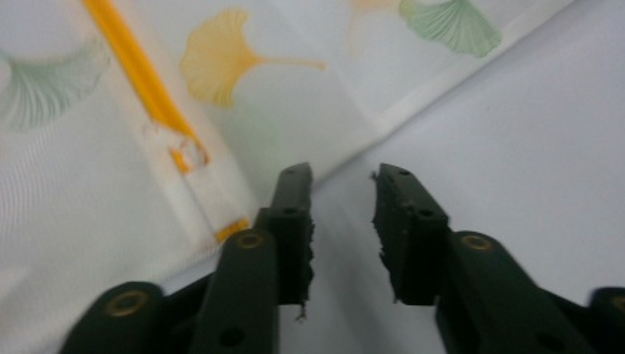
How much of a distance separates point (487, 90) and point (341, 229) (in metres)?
0.114

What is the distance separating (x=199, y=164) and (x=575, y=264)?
172 mm

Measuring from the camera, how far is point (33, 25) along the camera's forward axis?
156 millimetres

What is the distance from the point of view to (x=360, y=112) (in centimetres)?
15.5

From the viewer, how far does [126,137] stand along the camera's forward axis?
0.417ft

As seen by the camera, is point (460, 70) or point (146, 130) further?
point (460, 70)

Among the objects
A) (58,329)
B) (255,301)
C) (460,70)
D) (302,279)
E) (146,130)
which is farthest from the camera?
(460,70)

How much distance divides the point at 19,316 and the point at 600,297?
14.8 centimetres

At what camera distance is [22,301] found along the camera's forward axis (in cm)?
9.8

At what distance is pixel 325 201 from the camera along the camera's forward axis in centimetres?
12.9

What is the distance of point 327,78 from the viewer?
161mm

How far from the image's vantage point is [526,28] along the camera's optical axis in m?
0.183

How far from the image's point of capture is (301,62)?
0.160m

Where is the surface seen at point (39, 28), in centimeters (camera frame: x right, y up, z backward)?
(-13.3, 7.2, -15.6)

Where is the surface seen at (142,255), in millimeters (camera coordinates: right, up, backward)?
(-59, -28, -112)

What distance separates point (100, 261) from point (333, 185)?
0.089 meters

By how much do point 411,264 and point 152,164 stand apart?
10.0 cm

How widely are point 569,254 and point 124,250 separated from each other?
189 mm

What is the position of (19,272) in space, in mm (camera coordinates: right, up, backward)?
(-92, -30, -101)

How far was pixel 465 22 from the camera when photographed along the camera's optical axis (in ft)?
0.587

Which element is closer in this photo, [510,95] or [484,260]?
[484,260]

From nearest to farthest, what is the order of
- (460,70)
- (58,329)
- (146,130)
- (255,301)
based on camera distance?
1. (255,301)
2. (58,329)
3. (146,130)
4. (460,70)

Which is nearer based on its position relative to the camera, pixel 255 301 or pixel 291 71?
pixel 255 301
